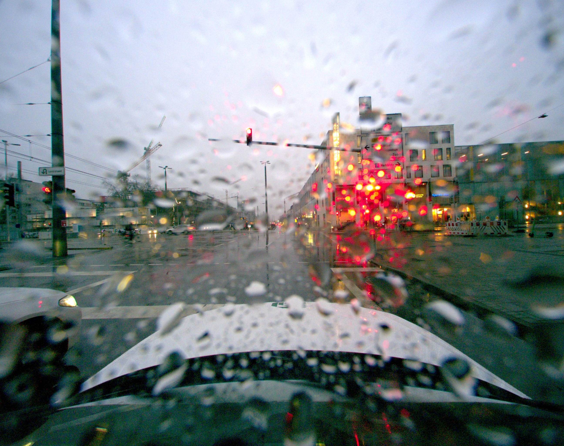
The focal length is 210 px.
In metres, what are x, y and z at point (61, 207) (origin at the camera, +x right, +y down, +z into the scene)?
(-10.94, -0.70, 10.26)

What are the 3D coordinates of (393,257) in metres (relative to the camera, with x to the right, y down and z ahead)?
(4.32, 1.40, 8.47)

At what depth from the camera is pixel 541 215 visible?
39683 mm

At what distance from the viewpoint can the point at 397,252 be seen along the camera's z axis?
382 inches

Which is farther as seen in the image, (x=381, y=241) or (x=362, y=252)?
(x=381, y=241)

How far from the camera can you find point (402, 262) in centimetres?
730

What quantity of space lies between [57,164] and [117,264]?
21.6 feet

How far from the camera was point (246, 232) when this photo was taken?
130ft

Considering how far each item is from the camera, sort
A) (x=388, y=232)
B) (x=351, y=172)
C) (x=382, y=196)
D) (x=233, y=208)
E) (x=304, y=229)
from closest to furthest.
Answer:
(x=351, y=172) < (x=388, y=232) < (x=233, y=208) < (x=382, y=196) < (x=304, y=229)

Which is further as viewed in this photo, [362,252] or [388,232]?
[388,232]

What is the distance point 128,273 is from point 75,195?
7446 millimetres

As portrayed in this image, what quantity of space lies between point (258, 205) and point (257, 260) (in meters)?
32.1

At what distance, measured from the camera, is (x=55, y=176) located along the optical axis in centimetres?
1003

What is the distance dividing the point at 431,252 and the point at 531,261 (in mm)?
2891

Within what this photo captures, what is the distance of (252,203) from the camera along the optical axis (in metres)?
39.5

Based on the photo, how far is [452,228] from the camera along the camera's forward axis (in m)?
16.6

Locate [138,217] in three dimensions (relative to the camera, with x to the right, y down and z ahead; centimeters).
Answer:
(-4681, -131, 6674)

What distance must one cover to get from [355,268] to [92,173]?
43.9 feet

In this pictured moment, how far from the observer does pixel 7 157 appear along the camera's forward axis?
9.05m

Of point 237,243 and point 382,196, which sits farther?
point 382,196

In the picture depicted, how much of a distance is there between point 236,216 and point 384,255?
1302 inches

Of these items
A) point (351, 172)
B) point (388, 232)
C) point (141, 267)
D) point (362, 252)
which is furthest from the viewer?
point (388, 232)

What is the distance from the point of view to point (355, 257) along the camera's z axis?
350 inches
